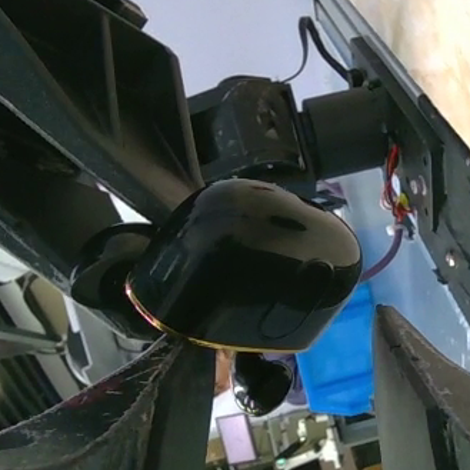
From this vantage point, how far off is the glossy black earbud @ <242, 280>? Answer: Around 11.5 centimetres.
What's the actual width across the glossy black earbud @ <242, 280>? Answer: 4.1 centimetres
